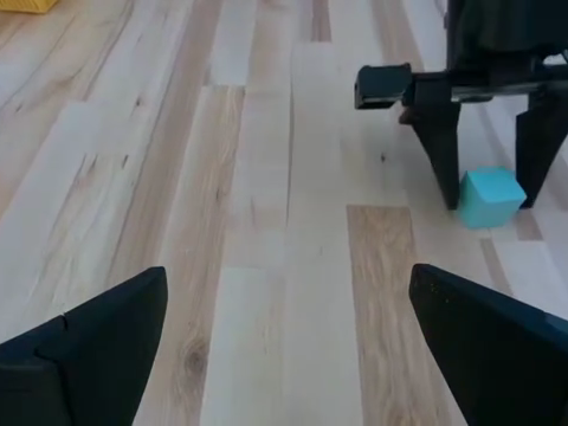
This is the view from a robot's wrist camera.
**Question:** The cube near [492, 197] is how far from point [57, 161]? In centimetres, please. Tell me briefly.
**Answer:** Around 33.9 centimetres, point to point.

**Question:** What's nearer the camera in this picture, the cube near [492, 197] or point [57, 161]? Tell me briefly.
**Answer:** It's the cube near [492, 197].

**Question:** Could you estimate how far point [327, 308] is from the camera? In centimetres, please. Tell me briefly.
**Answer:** It's roughly 24.7 centimetres from the lens.

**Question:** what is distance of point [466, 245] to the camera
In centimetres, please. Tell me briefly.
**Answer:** Around 27.7 centimetres.

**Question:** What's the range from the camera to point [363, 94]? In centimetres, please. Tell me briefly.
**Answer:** That's 26.7 centimetres.

